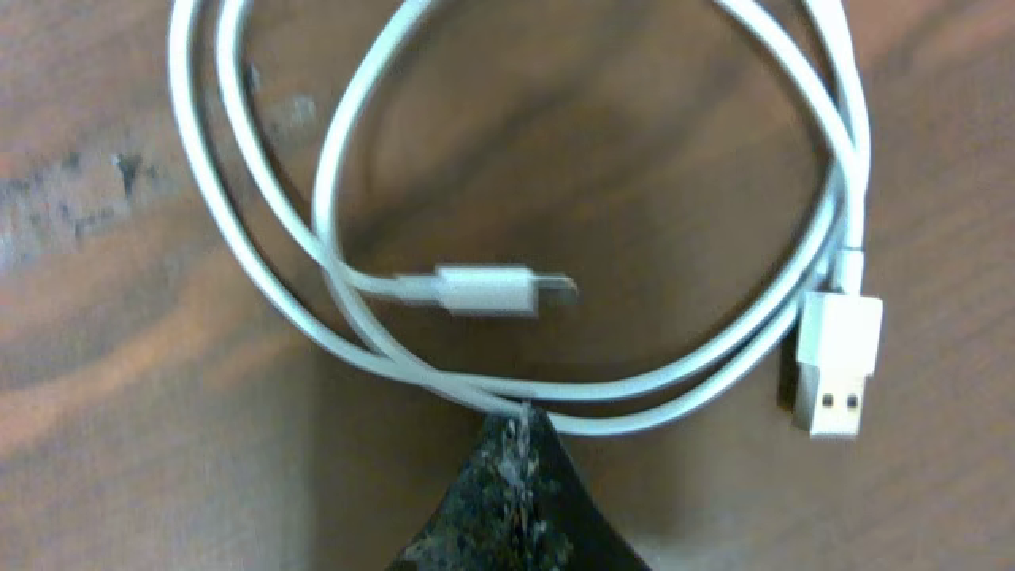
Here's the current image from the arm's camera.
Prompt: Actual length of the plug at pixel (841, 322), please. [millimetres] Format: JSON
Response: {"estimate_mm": 27}

